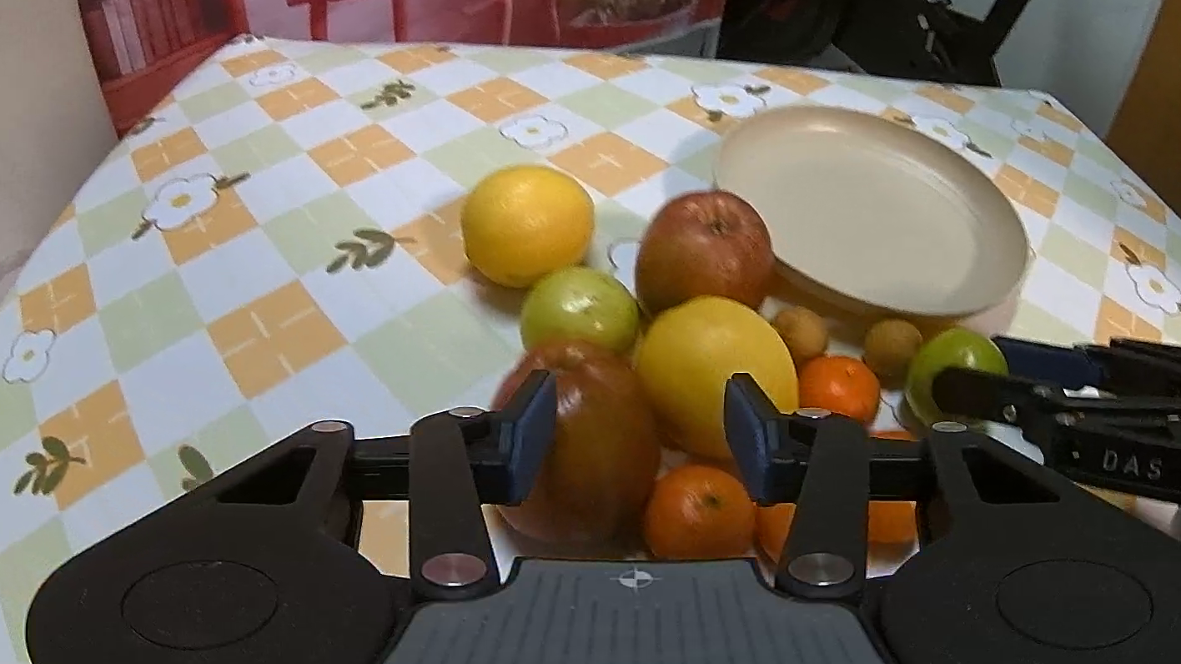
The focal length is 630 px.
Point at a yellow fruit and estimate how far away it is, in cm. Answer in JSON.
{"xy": [526, 222], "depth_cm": 26.4}
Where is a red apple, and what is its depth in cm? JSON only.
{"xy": [707, 244], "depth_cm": 25.2}
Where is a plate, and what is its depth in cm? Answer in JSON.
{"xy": [869, 207], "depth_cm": 36.4}
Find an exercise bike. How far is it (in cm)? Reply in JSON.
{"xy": [796, 0], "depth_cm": 133.4}
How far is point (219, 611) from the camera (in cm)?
4.5
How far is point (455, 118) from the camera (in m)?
0.408
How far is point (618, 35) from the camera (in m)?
1.187
